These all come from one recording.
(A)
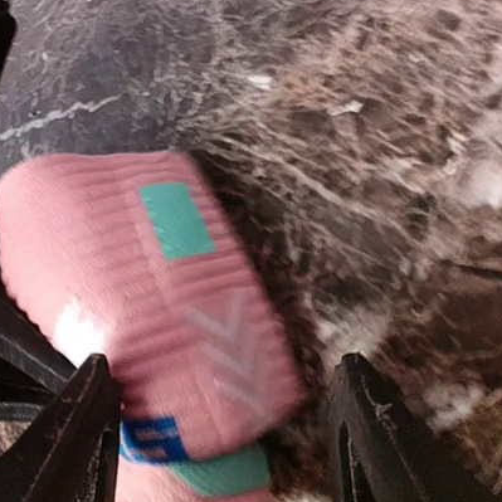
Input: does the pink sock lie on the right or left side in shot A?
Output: left
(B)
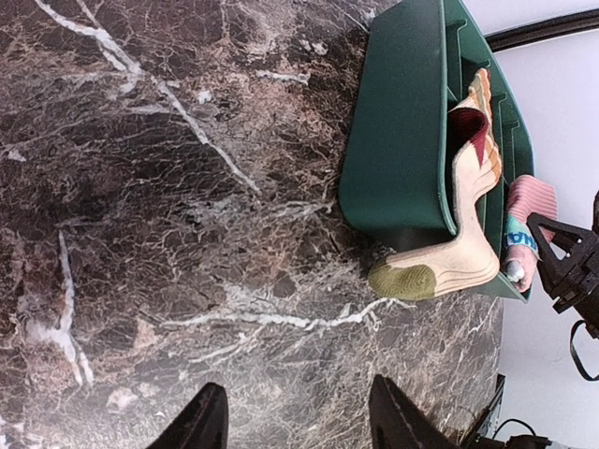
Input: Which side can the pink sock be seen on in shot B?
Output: right
